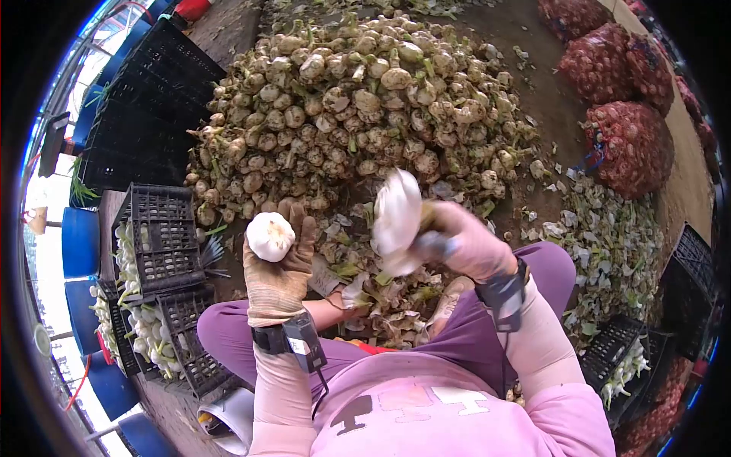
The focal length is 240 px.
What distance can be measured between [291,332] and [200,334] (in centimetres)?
26.3

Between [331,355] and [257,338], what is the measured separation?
20.5 cm

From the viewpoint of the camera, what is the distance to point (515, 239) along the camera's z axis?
1.938 feet

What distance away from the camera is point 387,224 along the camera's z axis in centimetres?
19.3

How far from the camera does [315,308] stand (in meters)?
0.505

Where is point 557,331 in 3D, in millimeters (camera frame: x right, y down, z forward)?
(237, 120, 213)

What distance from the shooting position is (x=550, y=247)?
0.900 ft

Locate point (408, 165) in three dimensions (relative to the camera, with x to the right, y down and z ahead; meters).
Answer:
(0.086, -0.181, 0.557)

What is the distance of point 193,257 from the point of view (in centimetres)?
51.4

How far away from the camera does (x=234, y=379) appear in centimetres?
59.0

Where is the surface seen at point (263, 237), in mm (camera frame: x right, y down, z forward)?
(-123, -1, 243)

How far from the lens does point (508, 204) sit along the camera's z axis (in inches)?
23.15

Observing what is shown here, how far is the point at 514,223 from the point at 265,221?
634mm

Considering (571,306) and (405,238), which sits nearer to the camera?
(405,238)

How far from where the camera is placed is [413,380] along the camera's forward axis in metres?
0.267

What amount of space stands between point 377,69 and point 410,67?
0.101 m

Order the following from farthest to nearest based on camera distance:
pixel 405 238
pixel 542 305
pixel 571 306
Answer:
pixel 571 306 > pixel 542 305 > pixel 405 238

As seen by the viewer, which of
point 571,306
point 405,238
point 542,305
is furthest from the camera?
point 571,306

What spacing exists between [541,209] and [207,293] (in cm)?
103.7

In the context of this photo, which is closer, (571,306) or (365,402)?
(365,402)

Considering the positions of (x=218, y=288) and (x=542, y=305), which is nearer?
(x=542, y=305)

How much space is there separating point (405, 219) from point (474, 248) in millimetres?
81

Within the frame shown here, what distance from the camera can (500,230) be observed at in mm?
599
